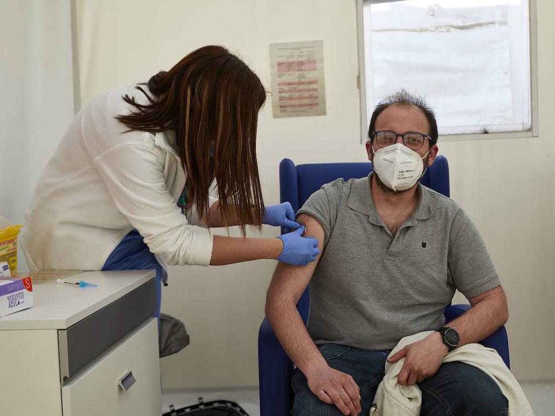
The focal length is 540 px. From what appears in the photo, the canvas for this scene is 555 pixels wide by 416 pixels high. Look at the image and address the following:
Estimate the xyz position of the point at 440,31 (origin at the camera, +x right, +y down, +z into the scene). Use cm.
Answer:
(71, -77, 234)

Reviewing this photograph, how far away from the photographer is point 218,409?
7.72 ft

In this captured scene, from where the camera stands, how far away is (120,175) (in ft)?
4.31

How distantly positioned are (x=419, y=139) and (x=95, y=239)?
0.97 m

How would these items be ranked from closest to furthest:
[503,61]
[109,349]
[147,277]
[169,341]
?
[109,349] → [147,277] → [169,341] → [503,61]

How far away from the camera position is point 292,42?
2357mm

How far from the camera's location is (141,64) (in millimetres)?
2433

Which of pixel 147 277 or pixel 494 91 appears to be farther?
pixel 494 91

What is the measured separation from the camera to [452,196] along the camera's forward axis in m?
2.40

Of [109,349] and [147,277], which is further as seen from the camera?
[147,277]

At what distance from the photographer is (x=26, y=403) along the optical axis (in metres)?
1.01

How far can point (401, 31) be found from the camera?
2.37 meters

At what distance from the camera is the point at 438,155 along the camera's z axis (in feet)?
6.14

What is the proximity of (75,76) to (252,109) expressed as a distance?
1423 millimetres

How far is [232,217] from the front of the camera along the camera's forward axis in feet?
4.87

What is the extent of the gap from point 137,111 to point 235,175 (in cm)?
29

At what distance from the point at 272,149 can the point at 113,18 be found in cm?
91

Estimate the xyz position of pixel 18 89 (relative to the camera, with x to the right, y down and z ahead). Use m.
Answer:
(-0.91, -0.42, 1.95)

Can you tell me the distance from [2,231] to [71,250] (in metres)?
0.17

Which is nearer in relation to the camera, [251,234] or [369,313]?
[369,313]

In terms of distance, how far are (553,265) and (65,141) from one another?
2044 millimetres

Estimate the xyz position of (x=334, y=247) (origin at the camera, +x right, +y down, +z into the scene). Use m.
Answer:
(0.17, 0.12, 1.61)

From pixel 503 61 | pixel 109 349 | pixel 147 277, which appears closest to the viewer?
pixel 109 349
